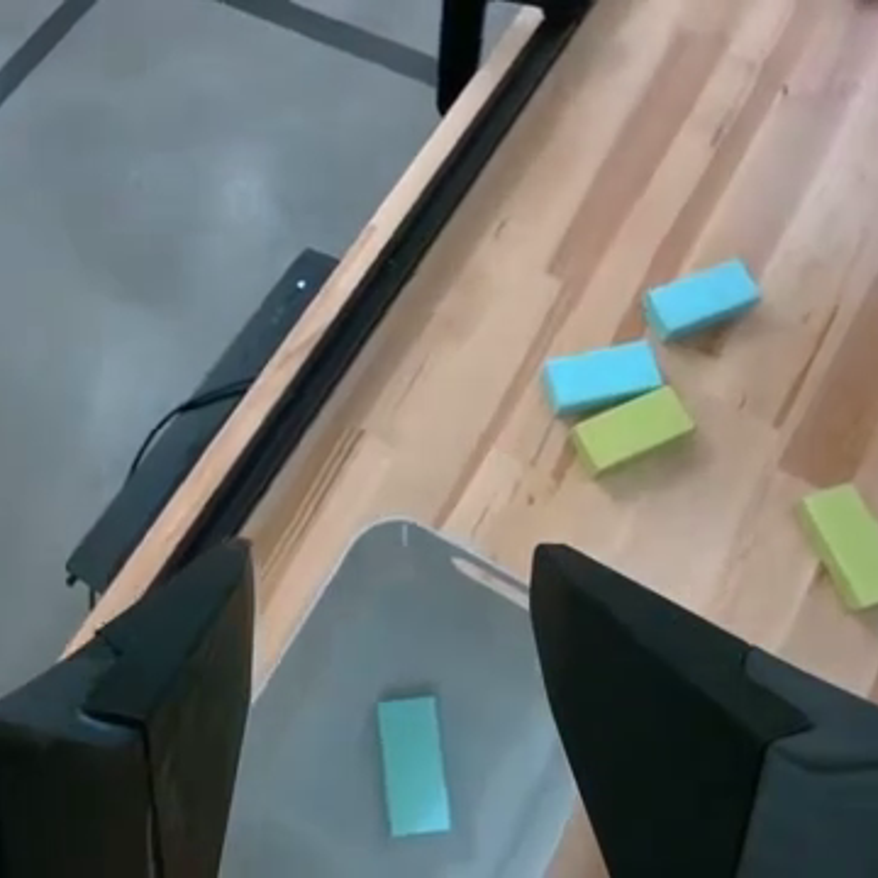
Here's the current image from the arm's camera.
Q: Scanning the image right to left, which of the blue block located at 596,379 or the green block located at 871,581 would the arm reach last? Format: JSON
A: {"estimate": "the blue block"}
Q: If x runs from the photo's left edge rightward, is the green block located at 871,581's x minus the blue block located at 596,379's x positive? Format: JSON
A: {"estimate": "yes"}
Q: If you cropped rows off the top of the photo one at a time, which of the blue block located at 596,379 or the green block located at 871,581 would disappear first? Format: JSON
A: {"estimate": "the blue block"}
